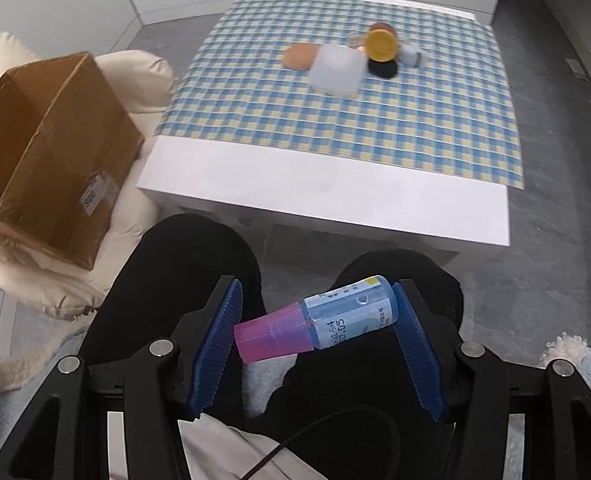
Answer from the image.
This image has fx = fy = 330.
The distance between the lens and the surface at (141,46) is 1314 mm.
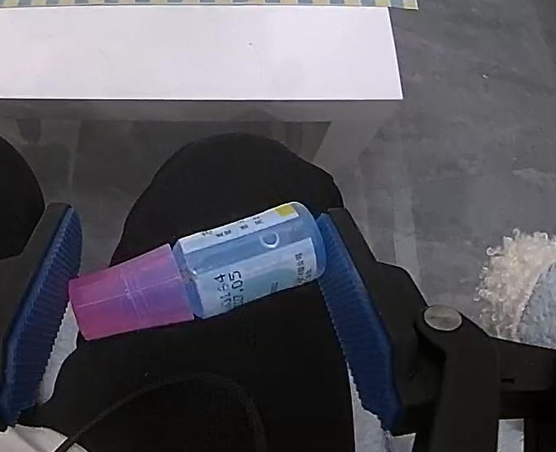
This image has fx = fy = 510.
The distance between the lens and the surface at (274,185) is 328 mm.
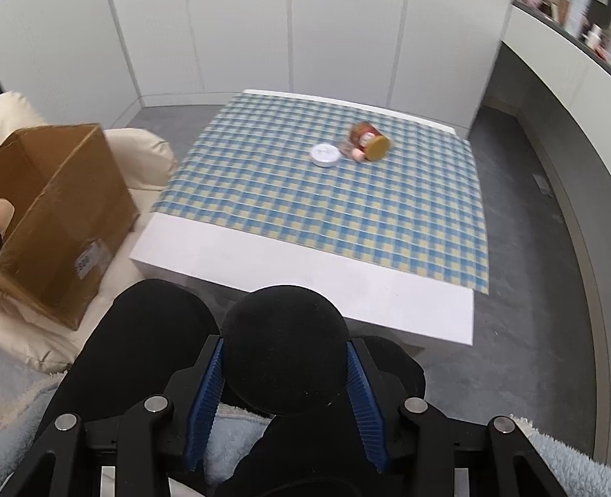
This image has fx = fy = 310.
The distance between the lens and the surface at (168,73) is 1349 mm.
